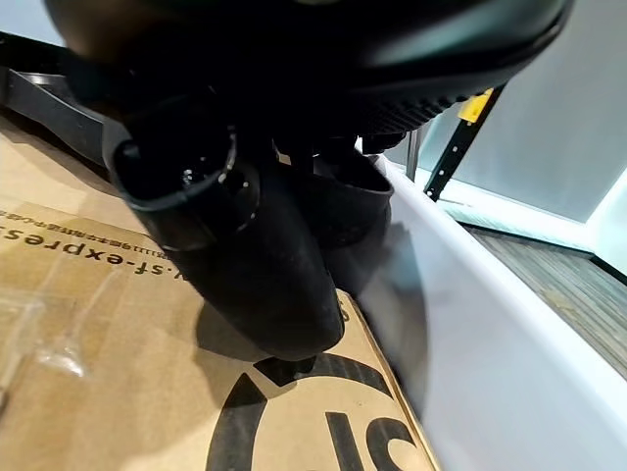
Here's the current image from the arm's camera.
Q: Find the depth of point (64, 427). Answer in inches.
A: About 2.6 in from the camera.
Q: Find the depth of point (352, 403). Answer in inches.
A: About 3.9 in from the camera.
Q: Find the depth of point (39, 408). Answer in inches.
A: About 2.6 in from the camera.
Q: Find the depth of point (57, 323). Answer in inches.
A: About 3.4 in from the camera.
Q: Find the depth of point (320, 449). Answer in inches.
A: About 3.2 in from the camera.
